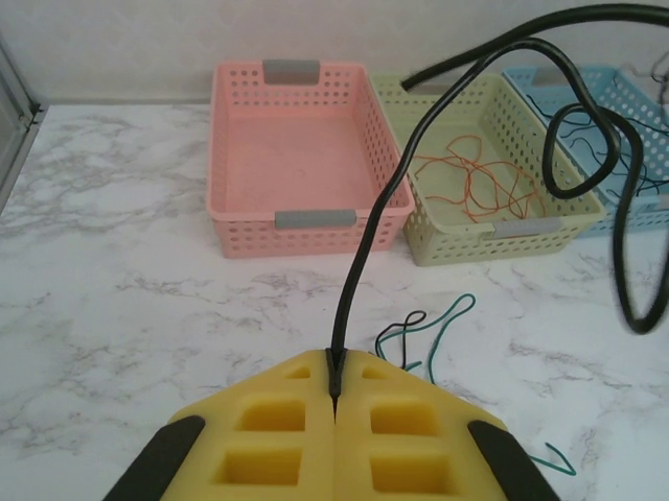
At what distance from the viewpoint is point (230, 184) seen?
0.522 meters

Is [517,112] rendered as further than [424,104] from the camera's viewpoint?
No

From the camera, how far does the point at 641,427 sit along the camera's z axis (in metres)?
0.385

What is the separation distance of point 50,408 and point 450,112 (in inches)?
24.46

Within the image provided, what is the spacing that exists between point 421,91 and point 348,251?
0.291 meters

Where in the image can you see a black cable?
(361, 261)

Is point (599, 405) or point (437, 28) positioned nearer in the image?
point (599, 405)

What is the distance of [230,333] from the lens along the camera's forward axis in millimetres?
404

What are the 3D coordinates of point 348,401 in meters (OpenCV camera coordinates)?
(0.003, 0.026, 0.071)

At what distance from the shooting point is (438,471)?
0.061 metres

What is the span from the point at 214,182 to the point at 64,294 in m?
0.191

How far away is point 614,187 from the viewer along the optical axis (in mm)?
588

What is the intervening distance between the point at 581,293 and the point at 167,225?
492 millimetres

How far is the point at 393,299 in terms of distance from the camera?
446 mm

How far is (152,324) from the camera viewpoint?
0.402 meters

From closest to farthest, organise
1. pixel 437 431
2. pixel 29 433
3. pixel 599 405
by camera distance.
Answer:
pixel 437 431
pixel 29 433
pixel 599 405

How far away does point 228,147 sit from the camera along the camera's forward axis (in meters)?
0.564

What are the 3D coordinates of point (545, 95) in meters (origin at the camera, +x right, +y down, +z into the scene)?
(0.352, -0.255, 0.668)
